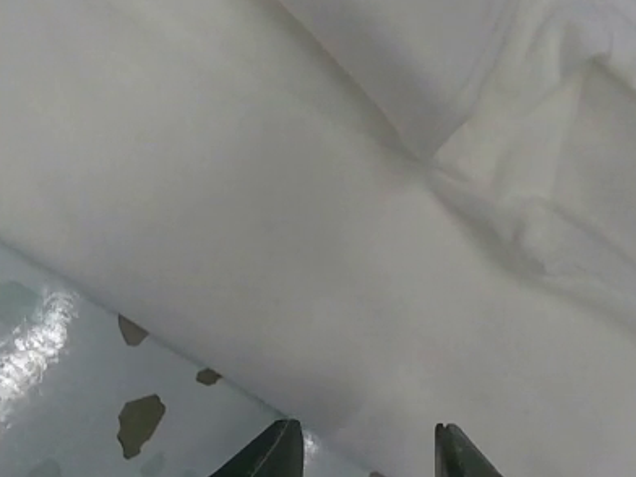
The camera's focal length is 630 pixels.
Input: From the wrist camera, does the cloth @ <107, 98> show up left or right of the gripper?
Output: Left.
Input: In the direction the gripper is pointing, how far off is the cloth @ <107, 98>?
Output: Roughly 6.9 cm.
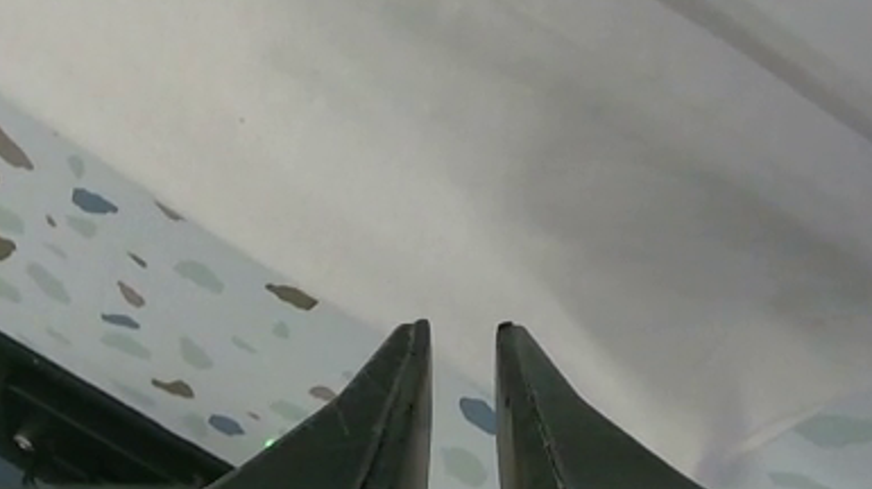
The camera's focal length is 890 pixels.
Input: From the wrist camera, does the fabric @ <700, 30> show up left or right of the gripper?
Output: Right.
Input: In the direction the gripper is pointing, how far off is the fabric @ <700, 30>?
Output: Roughly 3.0 cm.
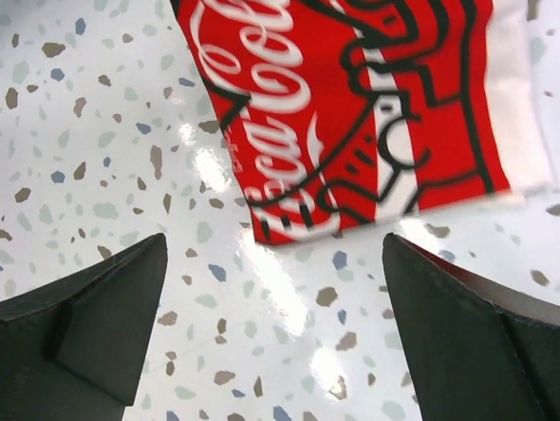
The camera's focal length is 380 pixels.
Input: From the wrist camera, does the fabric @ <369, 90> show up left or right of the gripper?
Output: Right.
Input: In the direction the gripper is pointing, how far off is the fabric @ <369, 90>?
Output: Roughly 14.9 cm.
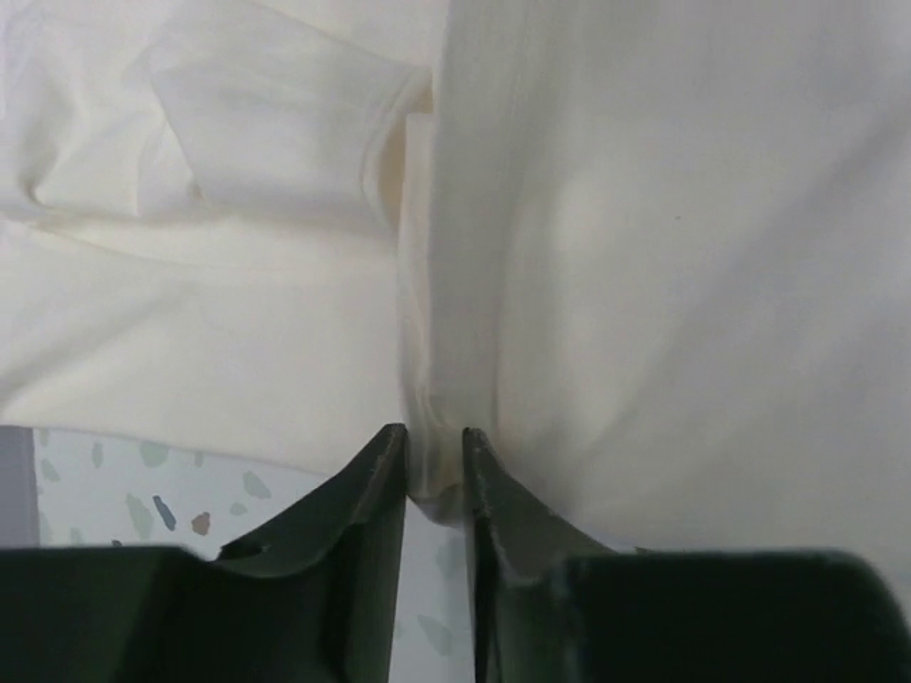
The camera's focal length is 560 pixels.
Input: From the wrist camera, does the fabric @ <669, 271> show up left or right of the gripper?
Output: Right.
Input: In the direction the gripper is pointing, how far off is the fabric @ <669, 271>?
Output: Roughly 3.3 cm.
